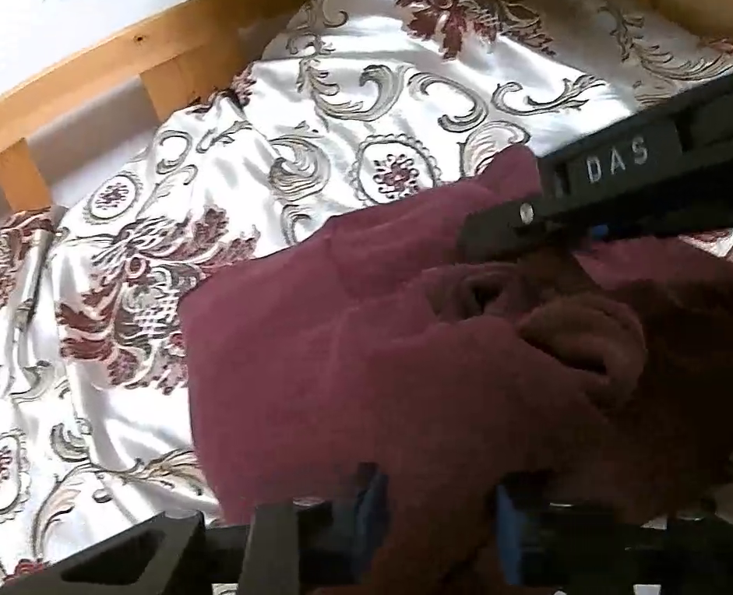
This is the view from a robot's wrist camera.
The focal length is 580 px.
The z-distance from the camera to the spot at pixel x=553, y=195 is 15.0 cm.
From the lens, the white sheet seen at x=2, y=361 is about 39.8 cm away.
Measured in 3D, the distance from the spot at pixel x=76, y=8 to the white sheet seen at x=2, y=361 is 41.0 cm.
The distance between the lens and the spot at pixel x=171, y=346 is 36.1 cm.
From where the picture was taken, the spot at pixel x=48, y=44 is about 55.0 cm away.
